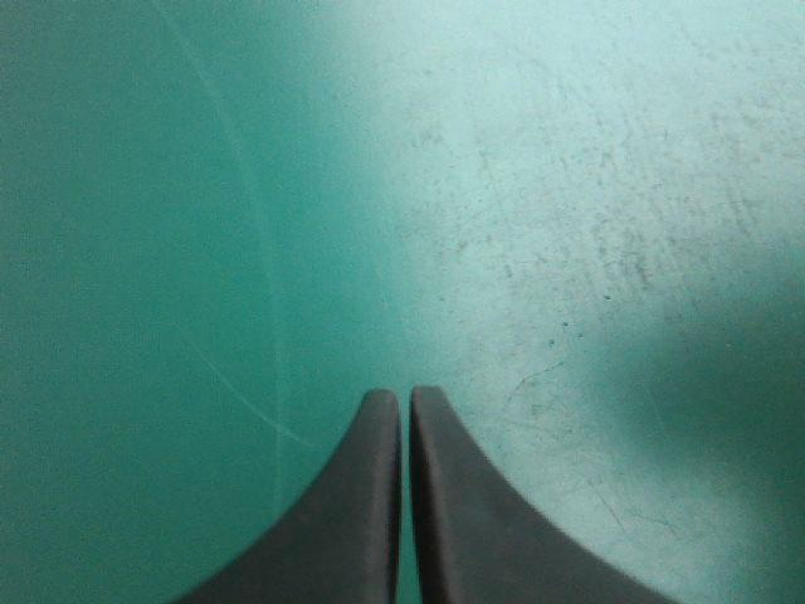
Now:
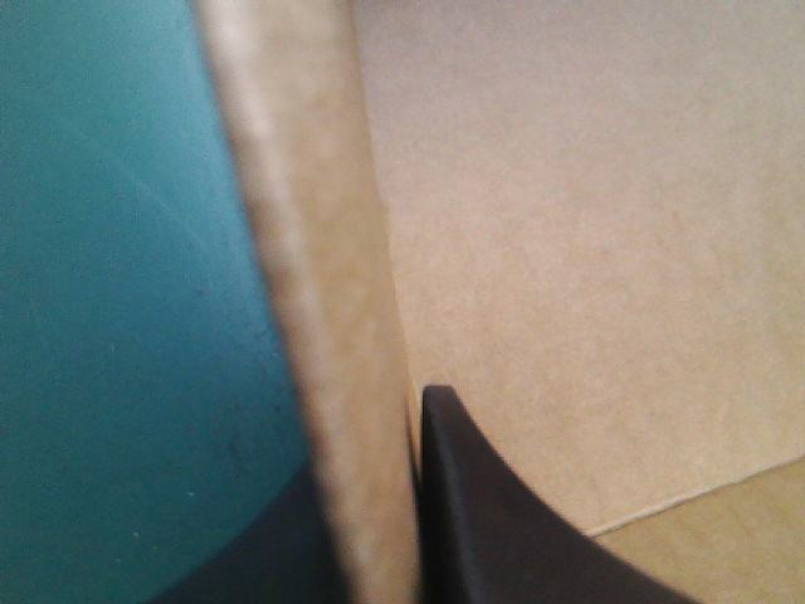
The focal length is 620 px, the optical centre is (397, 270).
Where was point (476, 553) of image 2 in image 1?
on the gripper
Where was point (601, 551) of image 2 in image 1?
on the gripper
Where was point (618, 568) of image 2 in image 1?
on the gripper
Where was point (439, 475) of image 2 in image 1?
on the gripper
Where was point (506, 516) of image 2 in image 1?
on the gripper
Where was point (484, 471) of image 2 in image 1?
on the gripper
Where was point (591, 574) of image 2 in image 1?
on the gripper
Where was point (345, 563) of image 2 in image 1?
on the gripper
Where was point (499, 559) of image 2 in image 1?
on the gripper
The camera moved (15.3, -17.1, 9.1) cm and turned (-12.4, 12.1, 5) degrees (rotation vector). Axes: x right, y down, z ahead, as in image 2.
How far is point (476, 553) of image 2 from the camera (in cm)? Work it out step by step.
Same point in image 1: it moves with the camera, so can't triangulate
Depth ≈ 6.6 cm
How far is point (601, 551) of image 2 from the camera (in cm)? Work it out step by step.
Same point in image 1: it moves with the camera, so can't triangulate
Depth ≈ 6.7 cm
